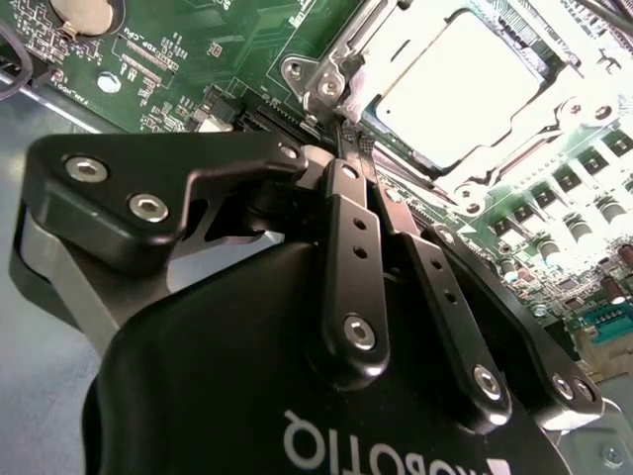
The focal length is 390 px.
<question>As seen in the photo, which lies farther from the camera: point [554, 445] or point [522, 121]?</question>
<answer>Point [522, 121].</answer>
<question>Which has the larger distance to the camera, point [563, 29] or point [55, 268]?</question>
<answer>Point [563, 29].</answer>
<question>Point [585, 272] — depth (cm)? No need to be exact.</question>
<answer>19 centimeters.</answer>
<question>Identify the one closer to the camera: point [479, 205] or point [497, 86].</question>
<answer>Point [497, 86].</answer>
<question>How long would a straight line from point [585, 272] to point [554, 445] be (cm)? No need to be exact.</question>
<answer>14 centimeters.</answer>
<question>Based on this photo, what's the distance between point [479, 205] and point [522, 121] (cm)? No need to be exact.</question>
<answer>4 centimeters.</answer>
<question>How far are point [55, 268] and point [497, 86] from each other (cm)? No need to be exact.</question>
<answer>13 centimeters.</answer>
